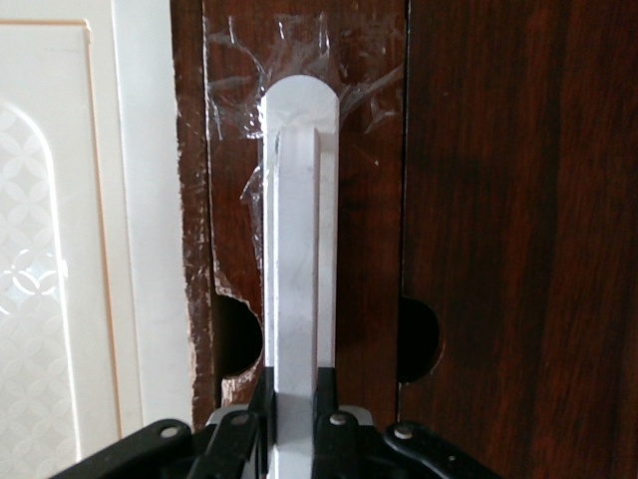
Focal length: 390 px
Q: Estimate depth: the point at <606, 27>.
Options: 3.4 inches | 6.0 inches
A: 6.0 inches
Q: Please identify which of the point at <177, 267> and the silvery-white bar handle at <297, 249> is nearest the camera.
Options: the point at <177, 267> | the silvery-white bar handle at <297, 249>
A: the silvery-white bar handle at <297, 249>
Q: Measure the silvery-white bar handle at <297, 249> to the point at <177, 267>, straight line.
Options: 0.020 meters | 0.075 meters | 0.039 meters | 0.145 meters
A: 0.075 meters
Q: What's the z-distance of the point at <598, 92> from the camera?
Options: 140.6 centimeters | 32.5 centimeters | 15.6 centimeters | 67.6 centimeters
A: 15.6 centimeters
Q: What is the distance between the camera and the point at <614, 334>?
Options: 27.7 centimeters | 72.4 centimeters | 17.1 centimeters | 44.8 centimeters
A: 17.1 centimeters
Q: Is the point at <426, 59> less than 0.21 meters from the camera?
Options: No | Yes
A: Yes
